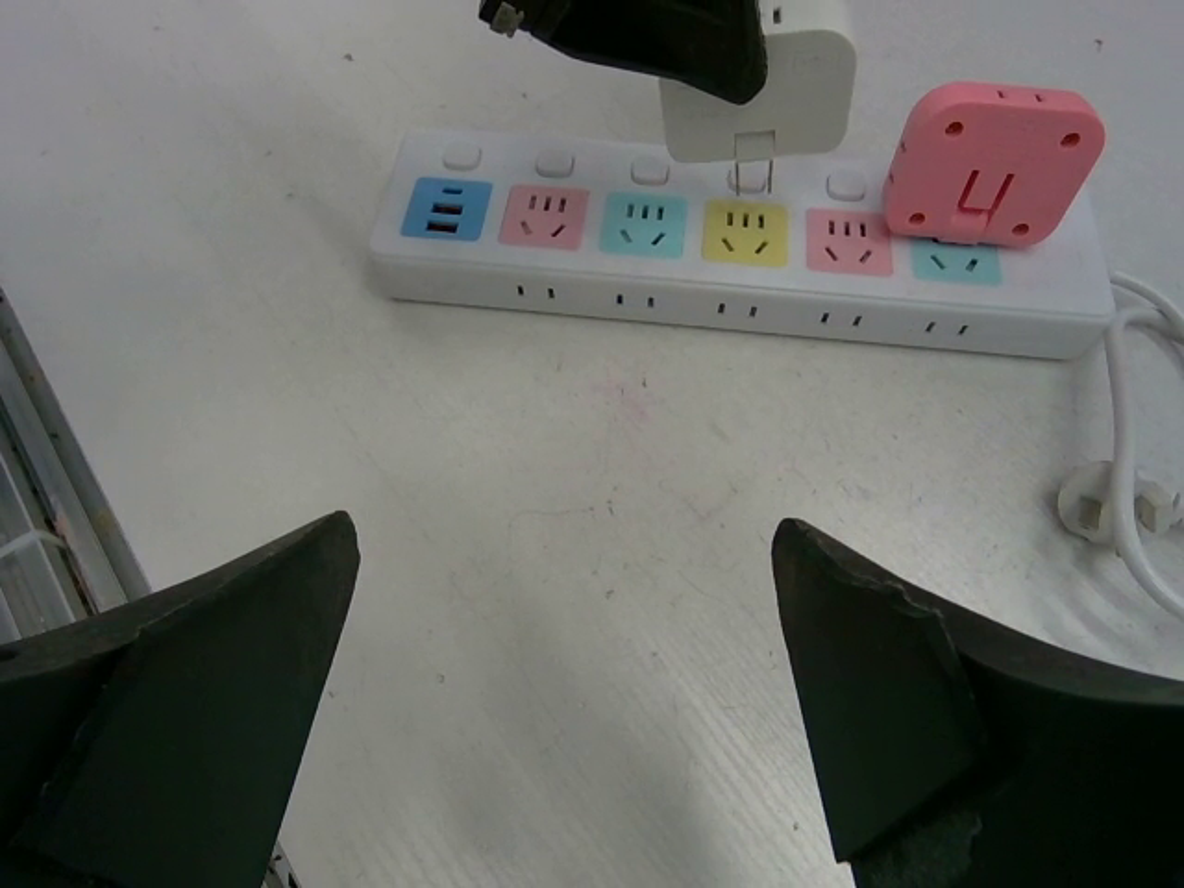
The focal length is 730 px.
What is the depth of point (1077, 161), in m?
0.255
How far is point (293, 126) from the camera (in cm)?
37.9
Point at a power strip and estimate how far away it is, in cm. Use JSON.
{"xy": [528, 222], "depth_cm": 30.4}
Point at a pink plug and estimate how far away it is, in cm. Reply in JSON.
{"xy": [992, 161], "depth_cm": 25.9}
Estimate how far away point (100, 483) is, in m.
0.290
